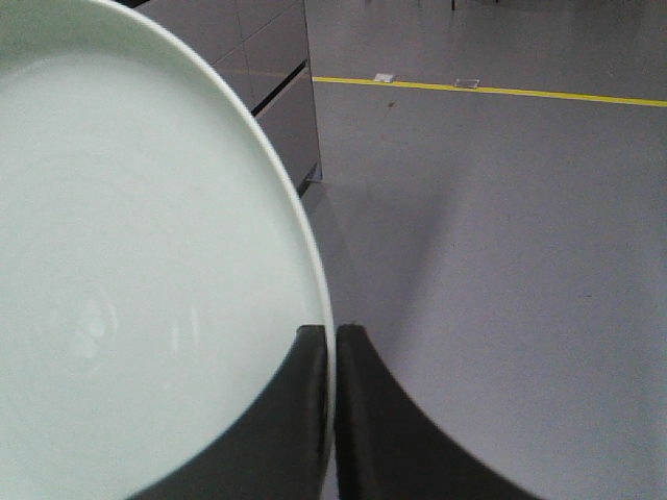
For this image, is the camera closer to point (525,299) or not, when compared with point (581,398)?
=> no
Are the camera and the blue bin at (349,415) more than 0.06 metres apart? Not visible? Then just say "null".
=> null
What distance separates point (366,356) from point (129,86)? Reply in plain English.
=> It comes to 0.10 metres.
